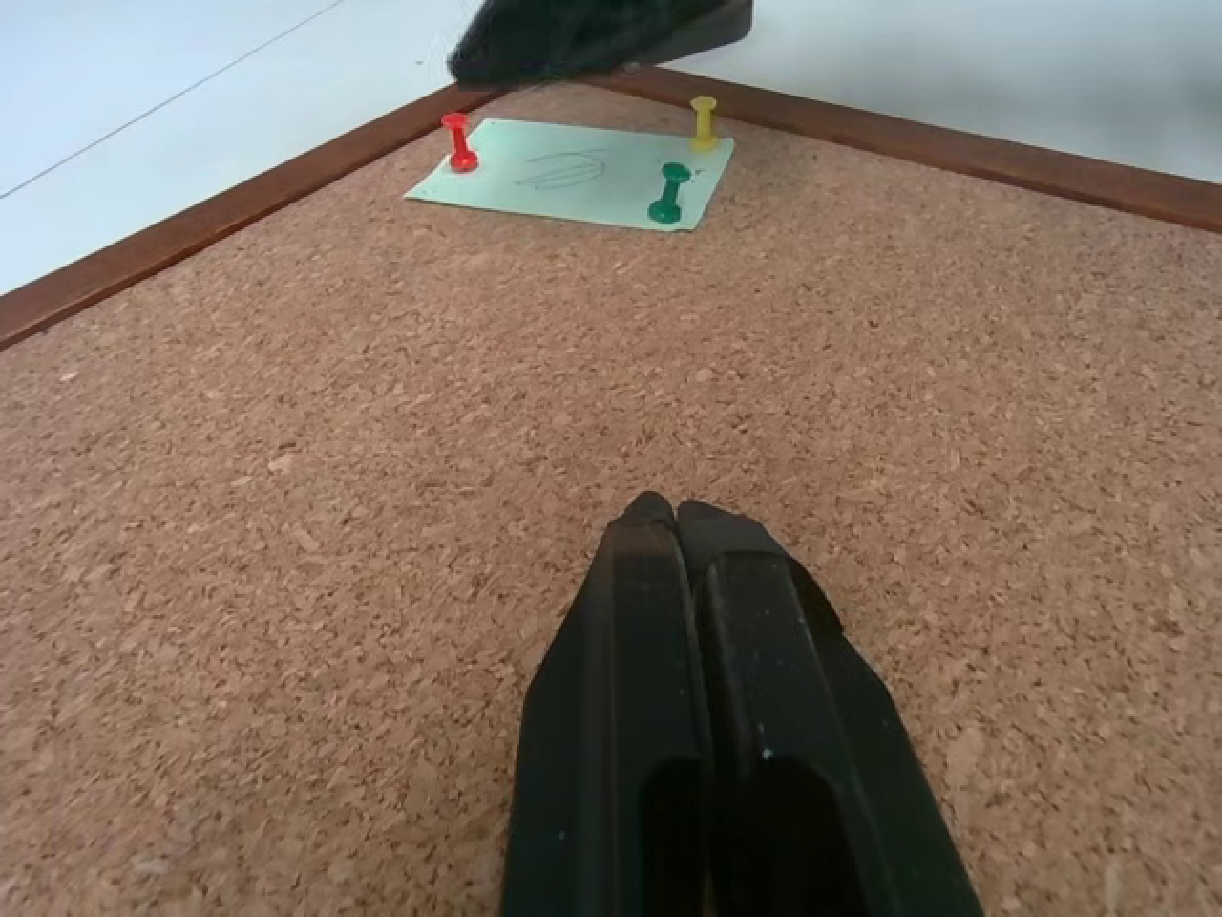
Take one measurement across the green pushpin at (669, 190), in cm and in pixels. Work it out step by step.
Actual size ≈ 1.4 cm
Edge pixels: (662, 224), (676, 163)
Size in pixels = sqrt((676 - 662)^2 + (224 - 163)^2) = 63 px
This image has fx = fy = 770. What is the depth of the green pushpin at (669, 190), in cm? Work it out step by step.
Distance from the camera = focal length * actual size / size in pixels = 770 * 1.4 / 63 = 17.1 cm
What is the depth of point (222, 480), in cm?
12.7
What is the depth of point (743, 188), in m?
0.186
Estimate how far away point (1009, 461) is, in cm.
12.0
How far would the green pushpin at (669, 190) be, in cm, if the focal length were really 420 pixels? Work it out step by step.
Distance from the camera = focal length * actual size / size in pixels = 420 * 1.4 / 63 = 9.3 cm
